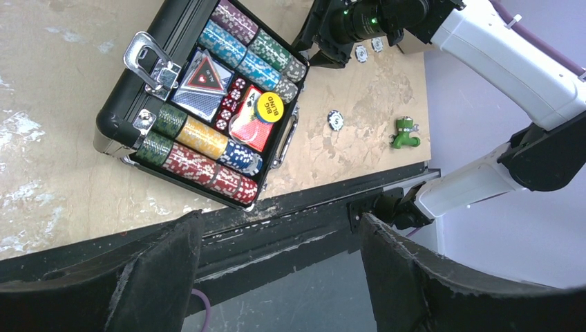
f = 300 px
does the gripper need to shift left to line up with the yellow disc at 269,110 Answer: yes
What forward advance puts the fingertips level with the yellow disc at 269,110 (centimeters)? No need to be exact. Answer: 32
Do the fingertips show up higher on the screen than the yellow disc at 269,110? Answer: no
